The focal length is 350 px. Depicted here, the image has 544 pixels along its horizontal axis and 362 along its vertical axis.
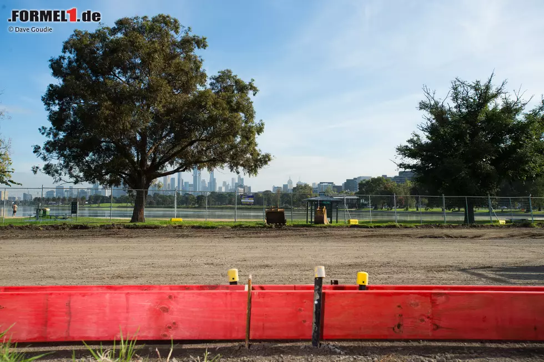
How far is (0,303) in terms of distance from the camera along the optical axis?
4.70 metres

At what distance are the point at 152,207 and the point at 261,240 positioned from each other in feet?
37.3

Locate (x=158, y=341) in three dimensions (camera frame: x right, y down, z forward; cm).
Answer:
(-157, 221, 489)

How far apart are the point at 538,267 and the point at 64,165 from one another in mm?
27141

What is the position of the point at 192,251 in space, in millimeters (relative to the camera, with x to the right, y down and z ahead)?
(-2979, 2647, 13242)

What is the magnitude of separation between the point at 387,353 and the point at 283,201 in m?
23.0

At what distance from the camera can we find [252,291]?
496 cm

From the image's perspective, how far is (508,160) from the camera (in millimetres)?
30344

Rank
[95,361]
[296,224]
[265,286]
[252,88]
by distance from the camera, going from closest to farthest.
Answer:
[95,361]
[265,286]
[296,224]
[252,88]

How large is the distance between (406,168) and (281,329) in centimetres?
3208

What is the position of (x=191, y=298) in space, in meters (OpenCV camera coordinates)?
(-1.10, 1.60, 4.82)

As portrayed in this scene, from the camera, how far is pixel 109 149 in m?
24.8

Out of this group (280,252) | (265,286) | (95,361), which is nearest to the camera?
(95,361)

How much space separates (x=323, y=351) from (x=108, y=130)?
819 inches

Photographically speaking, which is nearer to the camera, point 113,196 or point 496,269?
point 496,269

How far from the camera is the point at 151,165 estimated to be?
2598 centimetres

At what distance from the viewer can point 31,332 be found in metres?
4.74

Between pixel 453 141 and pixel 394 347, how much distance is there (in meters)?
30.5

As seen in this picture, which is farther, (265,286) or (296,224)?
(296,224)

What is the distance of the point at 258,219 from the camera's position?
2600 centimetres

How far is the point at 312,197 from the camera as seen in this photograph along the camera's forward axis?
89.8ft

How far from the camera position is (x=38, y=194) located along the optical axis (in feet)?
80.5
